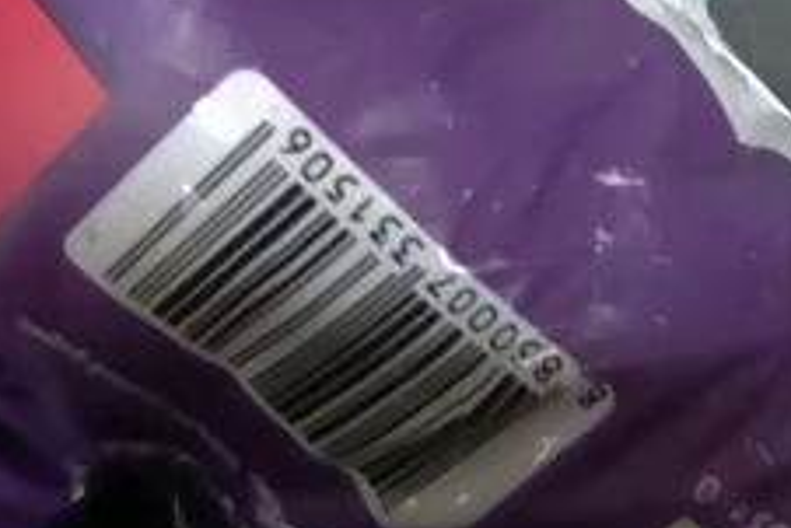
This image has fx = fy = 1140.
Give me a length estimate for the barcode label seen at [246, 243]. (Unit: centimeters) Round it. 3cm end to end.
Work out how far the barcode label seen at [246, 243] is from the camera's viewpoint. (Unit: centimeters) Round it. Depth: 7cm.
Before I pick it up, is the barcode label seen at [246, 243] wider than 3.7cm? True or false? False
